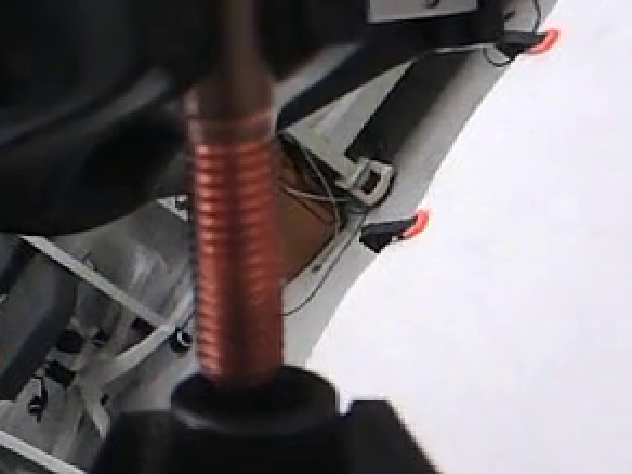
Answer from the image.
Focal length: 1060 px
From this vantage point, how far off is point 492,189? 67.4 centimeters
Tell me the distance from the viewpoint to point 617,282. 53.6 centimeters
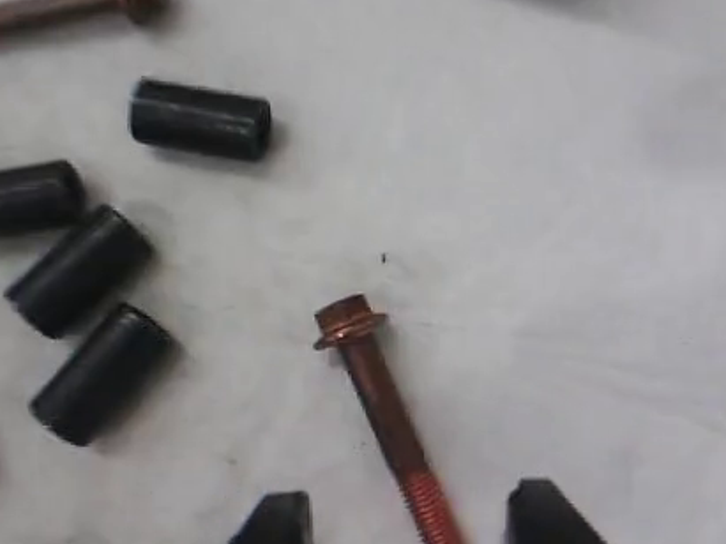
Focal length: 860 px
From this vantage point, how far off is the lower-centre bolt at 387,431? 19.1 centimeters
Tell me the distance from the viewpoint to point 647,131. 20.6 centimeters
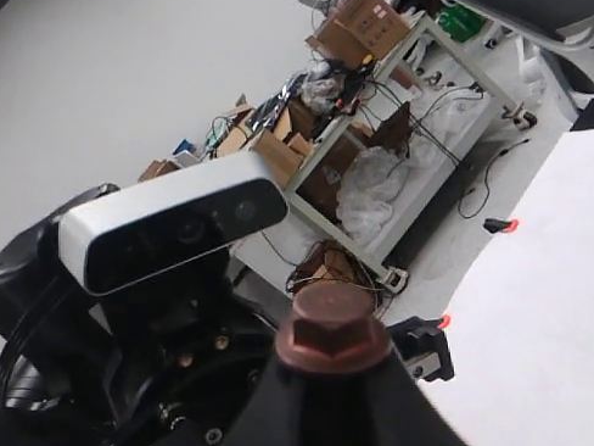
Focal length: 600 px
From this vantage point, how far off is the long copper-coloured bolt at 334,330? 9.6 centimeters
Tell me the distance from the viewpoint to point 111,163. 369.7 centimeters
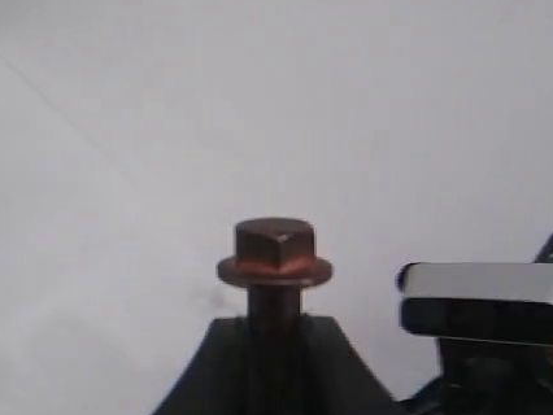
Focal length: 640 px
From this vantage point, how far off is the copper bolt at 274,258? 10.6 centimeters
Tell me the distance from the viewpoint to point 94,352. 52.4 centimeters
